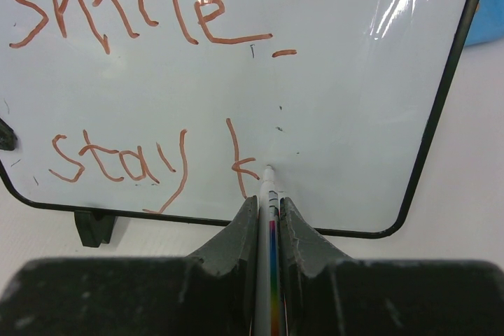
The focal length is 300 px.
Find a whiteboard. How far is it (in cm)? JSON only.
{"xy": [290, 84], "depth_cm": 17.0}
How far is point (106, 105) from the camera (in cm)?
18.6
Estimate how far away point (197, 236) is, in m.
0.250
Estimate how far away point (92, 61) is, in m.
0.172
